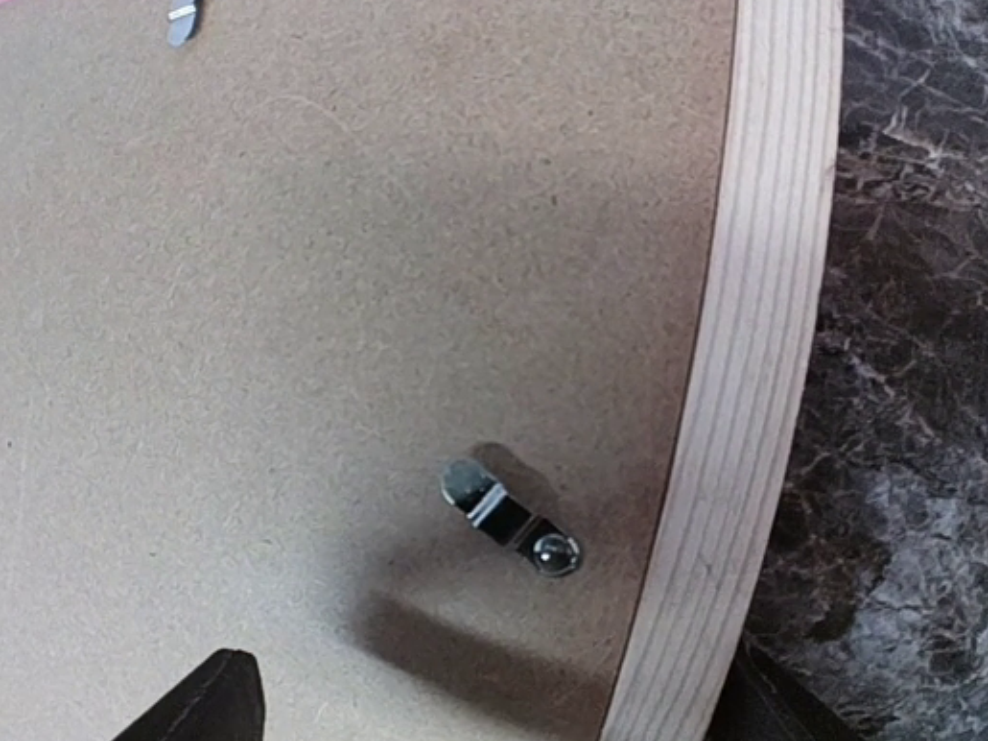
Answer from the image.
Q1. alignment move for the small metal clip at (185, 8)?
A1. 8 cm left and 11 cm up.

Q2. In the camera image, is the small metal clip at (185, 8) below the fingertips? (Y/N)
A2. N.

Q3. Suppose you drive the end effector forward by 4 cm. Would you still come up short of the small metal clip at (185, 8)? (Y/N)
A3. Y.

